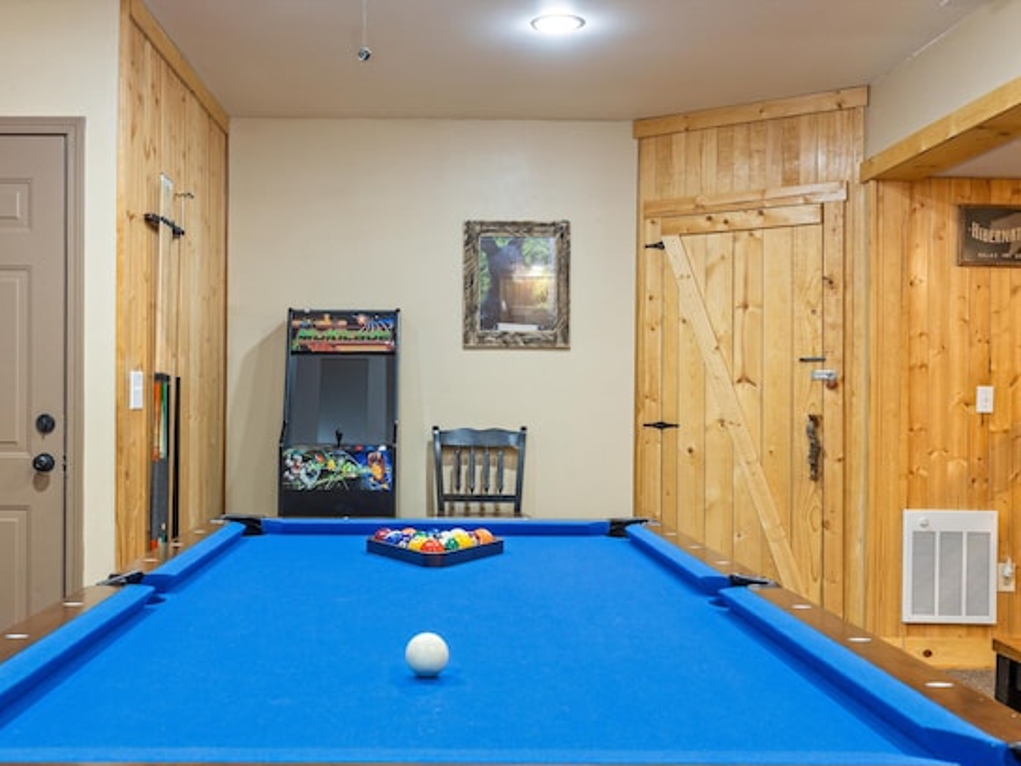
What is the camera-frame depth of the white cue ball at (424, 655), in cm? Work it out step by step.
Opposite edges: (426, 631), (426, 678)
Actual span across the line of sight ≈ 6.7 cm
Span in the image = 678 - 631 = 47 px
Focal length ≈ 980 px
Depth = focal length × actual span / span in the image = 980 × 6.7 / 47 = 139.7 cm
